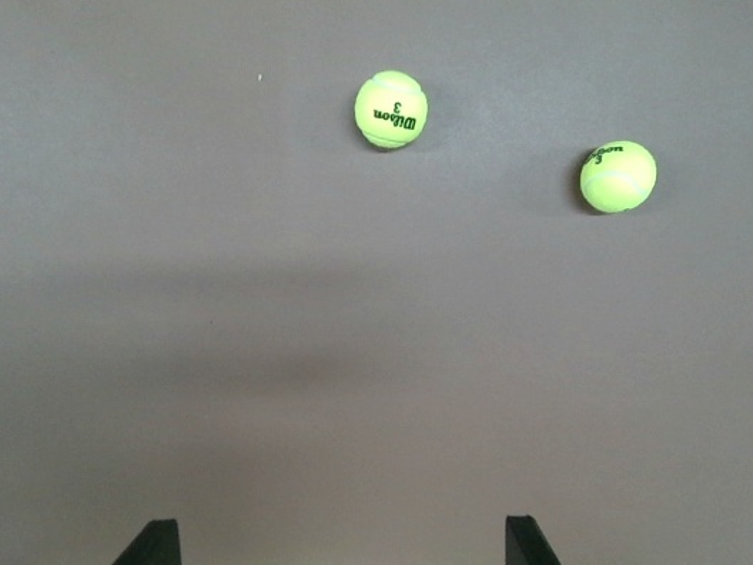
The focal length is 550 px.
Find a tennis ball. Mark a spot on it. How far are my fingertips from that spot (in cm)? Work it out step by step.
Where the fingertips would meet: at (343, 527), depth ≈ 16.4 cm
Tennis ball: at (391, 106), depth ≈ 49.7 cm
Ahead = object depth − fingertip depth = 49.7 − 16.4 = 33.3 cm
Right of the fingertips ≈ 2.1 cm
Down from the fingertips ≈ -25.8 cm
Distance = √(ahead² + right² + down²) = √(33.3² + 2.1² + (-25.8)²) = 42.2 cm
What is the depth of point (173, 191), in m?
0.578
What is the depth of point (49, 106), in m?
0.559
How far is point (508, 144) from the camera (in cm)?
56.0
